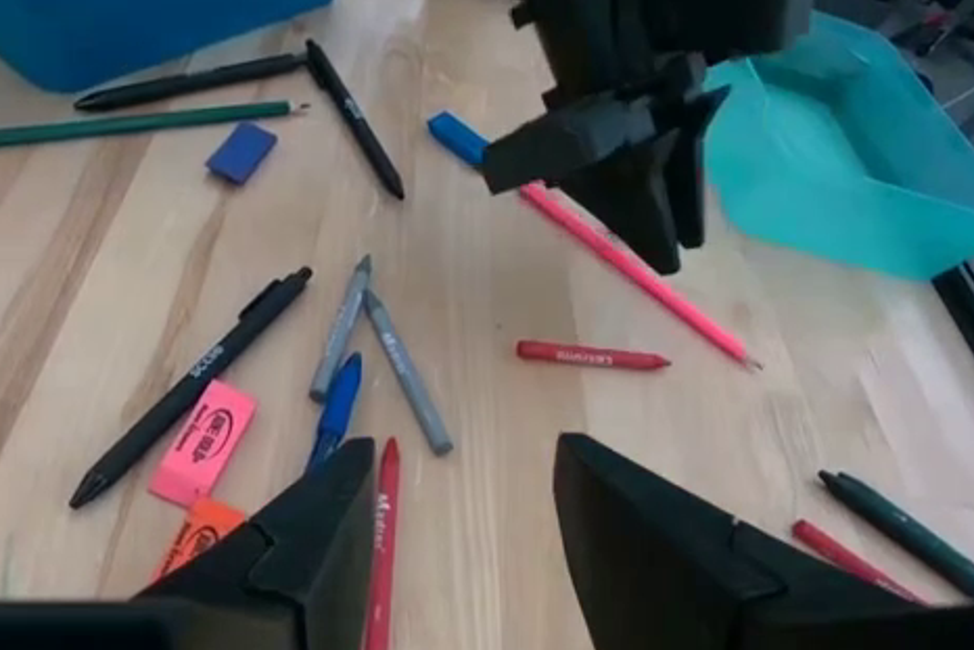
<question>From the viewpoint of someone facing the lens, which side is the red crayon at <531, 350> on when compared to the black pen at <285, 289>, right or left?</question>
<answer>Left</answer>
<question>If the arm picks up objects in order from the right of the image to the left, which does it grab first, the red crayon or the blue pen at <341, 396>?</question>
<answer>The red crayon</answer>
<question>In a horizontally mirrored copy of this shot, the red eraser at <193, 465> sits on which side of the blue pen at <341, 396>, right or left?</question>
<answer>Right</answer>
<question>Is the pixel column number of the black pen at <285, 289> higher than that of the image's centre column?</question>
<answer>No</answer>
<question>One statement says the red eraser is right of the image centre; another says it is left. Which should be accepted, the second or the first?</question>
<answer>The second</answer>
